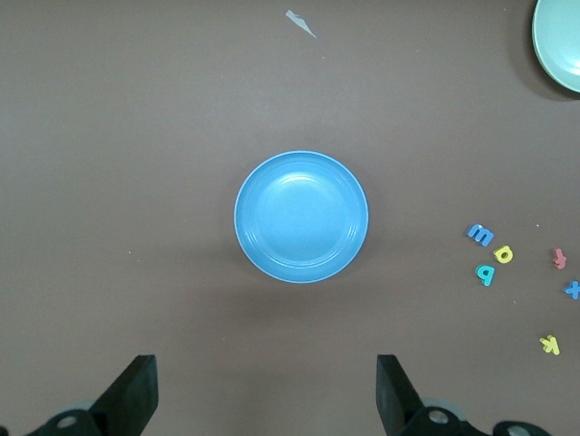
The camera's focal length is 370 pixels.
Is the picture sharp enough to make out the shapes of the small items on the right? Yes, the small items are clear enough for their shapes to be made out.
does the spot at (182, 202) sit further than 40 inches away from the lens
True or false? false
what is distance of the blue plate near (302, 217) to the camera 22.2 inches
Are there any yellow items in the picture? Yes, there are.
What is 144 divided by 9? It is 16.
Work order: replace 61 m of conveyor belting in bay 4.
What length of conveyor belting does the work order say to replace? The work order says to replace 61 m of conveyor belting.
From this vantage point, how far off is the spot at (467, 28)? 21.1 inches
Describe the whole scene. A round blue plate sits on a plain grey-brown surface, with part of a pale teal dish showing in the top right corner. Small colourful letter-like pieces are scattered on the right, and a small pale scrap lies near the top. Two dark gripper fingers reach in from the bottom edge.
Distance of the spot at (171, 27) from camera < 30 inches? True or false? true
